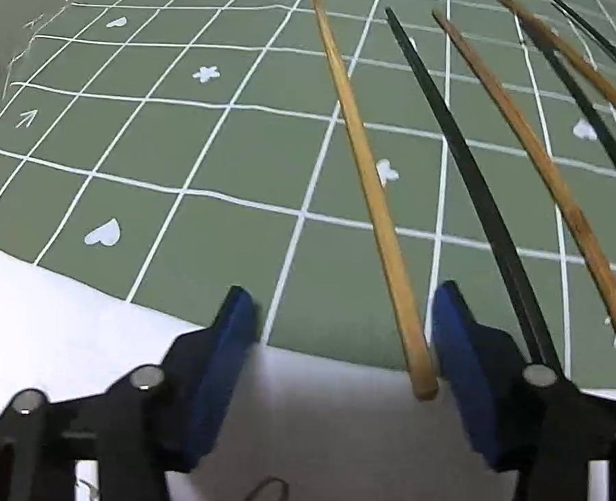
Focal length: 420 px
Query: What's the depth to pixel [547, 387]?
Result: 7.1 centimetres
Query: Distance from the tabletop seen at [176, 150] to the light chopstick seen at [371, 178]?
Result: 8.4 centimetres
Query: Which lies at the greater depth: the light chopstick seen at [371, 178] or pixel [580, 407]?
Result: the light chopstick seen at [371, 178]
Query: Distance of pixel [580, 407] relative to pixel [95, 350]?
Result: 13.6 centimetres
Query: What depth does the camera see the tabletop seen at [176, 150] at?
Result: 17.2 centimetres
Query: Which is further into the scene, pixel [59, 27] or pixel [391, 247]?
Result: pixel [59, 27]
